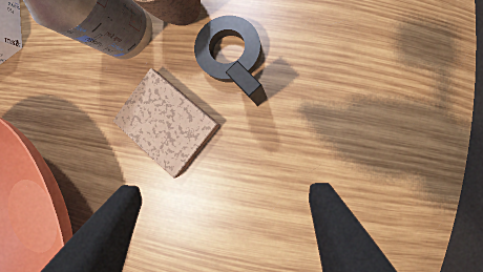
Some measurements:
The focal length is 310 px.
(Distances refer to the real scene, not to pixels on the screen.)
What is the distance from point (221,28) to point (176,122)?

92 millimetres

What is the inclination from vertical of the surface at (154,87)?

90°

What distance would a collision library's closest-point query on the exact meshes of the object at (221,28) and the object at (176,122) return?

29 millimetres

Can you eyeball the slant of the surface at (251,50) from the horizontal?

0°

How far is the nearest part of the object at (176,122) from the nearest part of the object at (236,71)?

36 millimetres

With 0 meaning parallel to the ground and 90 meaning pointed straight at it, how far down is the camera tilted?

82°

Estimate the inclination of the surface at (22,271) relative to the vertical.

55°

